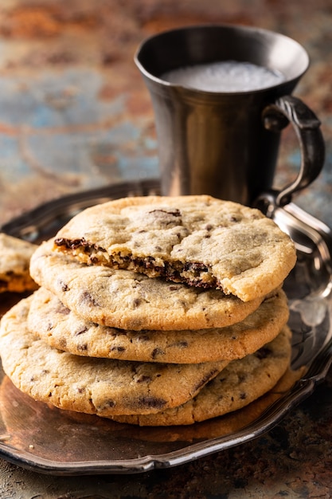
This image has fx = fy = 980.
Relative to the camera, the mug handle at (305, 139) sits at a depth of 44.1 cm.
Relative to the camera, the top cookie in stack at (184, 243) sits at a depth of 39.2 cm.
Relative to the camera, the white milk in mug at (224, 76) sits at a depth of 48.9 cm.
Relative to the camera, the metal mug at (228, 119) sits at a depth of 46.0 cm.
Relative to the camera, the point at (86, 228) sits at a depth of 40.2 cm.
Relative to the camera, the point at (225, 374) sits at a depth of 39.6 cm.
